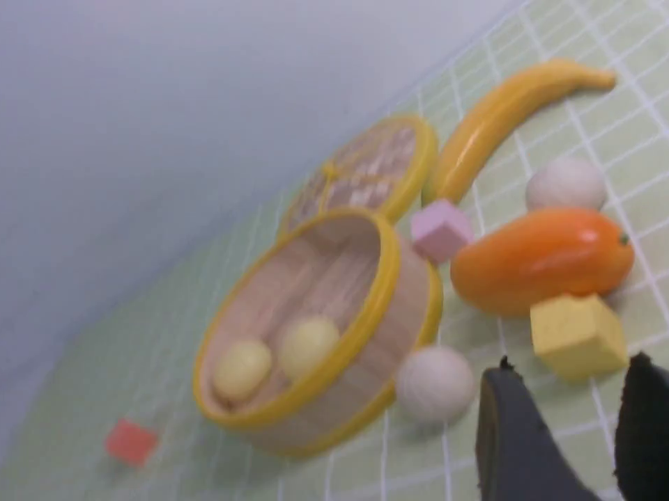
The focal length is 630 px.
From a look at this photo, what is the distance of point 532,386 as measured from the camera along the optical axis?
14.17 inches

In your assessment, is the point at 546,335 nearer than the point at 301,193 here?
Yes

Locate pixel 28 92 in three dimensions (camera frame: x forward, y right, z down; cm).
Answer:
(74.2, -36.0, -18.6)

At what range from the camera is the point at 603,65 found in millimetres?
486

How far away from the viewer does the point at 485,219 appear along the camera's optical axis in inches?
18.97

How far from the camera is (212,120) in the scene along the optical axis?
76.6 cm

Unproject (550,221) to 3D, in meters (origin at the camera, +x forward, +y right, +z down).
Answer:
(0.351, 0.119, -0.016)

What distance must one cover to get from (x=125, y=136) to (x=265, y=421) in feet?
1.585

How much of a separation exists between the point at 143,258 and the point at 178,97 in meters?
0.269

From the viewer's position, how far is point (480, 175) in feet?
1.708

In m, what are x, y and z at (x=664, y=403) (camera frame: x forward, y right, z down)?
(0.095, 0.049, 0.023)

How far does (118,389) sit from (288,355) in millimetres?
456

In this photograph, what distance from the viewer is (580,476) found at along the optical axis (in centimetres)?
30.9

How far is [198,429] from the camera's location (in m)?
0.605

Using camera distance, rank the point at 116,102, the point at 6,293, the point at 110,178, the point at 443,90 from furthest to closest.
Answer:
the point at 6,293 → the point at 110,178 → the point at 116,102 → the point at 443,90

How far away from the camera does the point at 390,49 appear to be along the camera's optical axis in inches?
27.98

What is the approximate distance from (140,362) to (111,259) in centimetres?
17.7

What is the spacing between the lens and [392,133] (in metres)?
0.623

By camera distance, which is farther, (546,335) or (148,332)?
(148,332)

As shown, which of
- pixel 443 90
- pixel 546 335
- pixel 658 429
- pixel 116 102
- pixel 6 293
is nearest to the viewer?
pixel 658 429

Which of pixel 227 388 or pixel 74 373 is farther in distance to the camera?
pixel 74 373

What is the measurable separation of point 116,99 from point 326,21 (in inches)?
10.45

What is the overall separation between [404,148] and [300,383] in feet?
0.881
